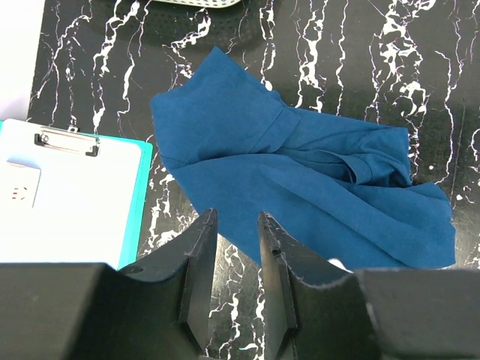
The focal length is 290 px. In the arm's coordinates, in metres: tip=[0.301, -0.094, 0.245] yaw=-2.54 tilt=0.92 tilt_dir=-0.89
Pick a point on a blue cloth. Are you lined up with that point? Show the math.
Blue cloth: at (245, 154)
Spot straight below the gripper: (257, 207)
Gap right in the picture ≈ -0.012 m
Gap up in the picture ≈ 0.062 m
Picture right, in the arm's axes = (cos(yaw), sin(yaw)) = (cos(-2.54), sin(-2.54)) = (-0.824, -0.566)
Picture up, in the arm's axes = (-sin(yaw), cos(yaw)) = (0.566, -0.824)
Move = gap right × picture right + gap up × picture up = -0.012 × (-0.824, -0.566) + 0.062 × (0.566, -0.824) = (0.045, -0.044) m
Target = tip + move = (0.301, -0.094) + (0.045, -0.044) = (0.346, -0.138) m
Length of the move = √(0.045² + (-0.044)²) = 0.063 m
Lined up (within 0.02 m)? 0.063 ≥ 0.02, so no
